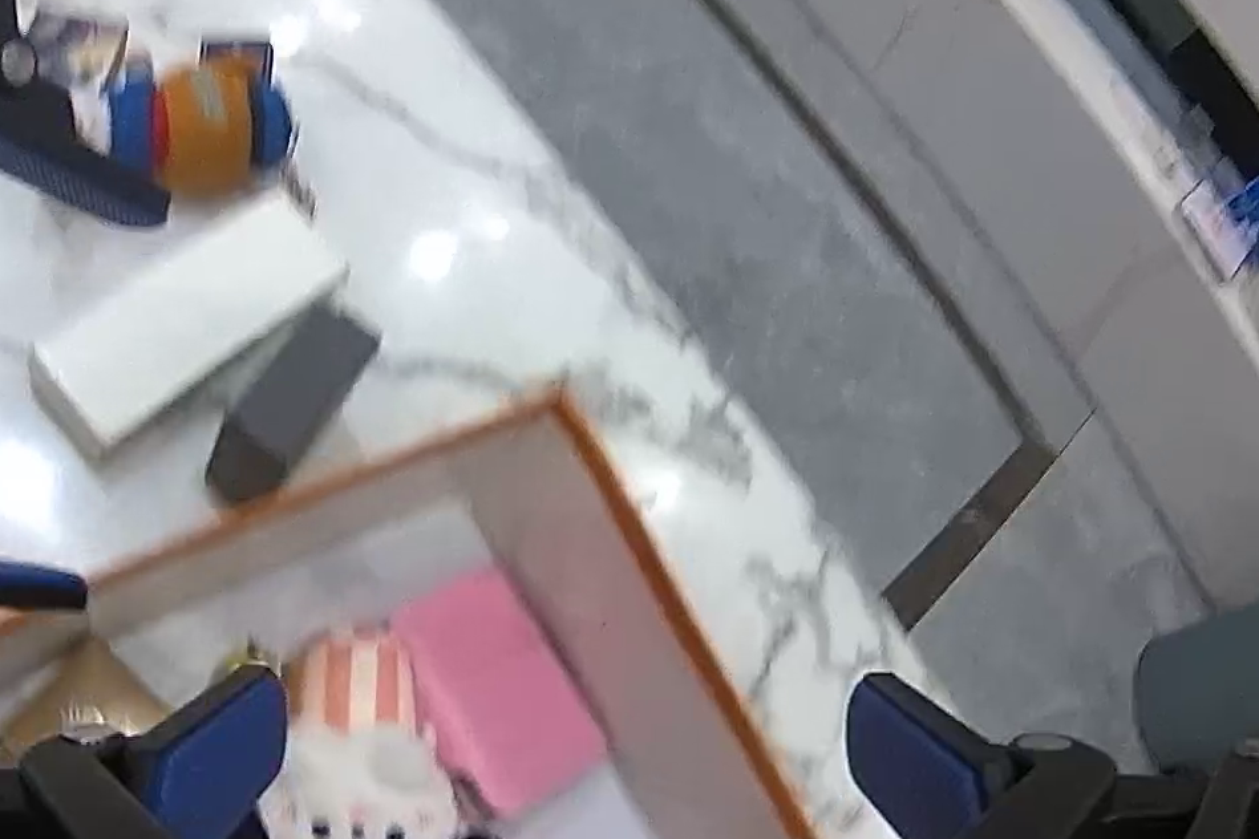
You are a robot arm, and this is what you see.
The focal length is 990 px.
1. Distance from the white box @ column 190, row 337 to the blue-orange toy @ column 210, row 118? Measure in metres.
0.112 metres
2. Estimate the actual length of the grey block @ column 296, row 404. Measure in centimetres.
9.8 centimetres
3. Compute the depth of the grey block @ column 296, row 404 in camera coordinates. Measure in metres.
0.388 metres
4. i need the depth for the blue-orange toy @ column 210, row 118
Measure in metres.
0.444 metres
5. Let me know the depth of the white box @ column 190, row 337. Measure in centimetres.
42.5 centimetres
